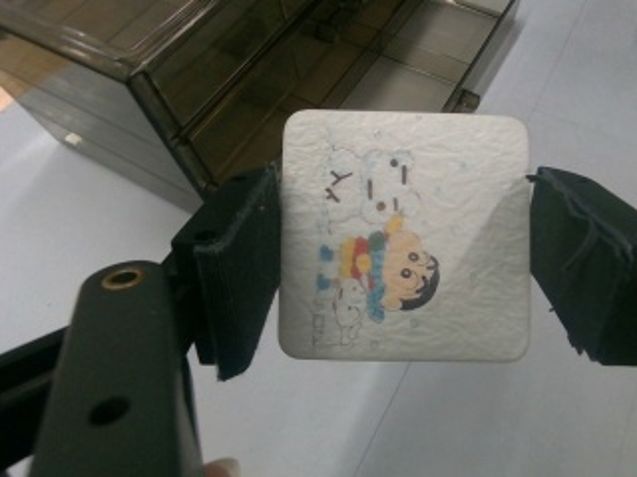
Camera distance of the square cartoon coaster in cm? 10.4 centimeters
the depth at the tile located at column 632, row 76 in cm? 27.6 centimeters
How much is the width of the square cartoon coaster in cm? 6.0 centimeters
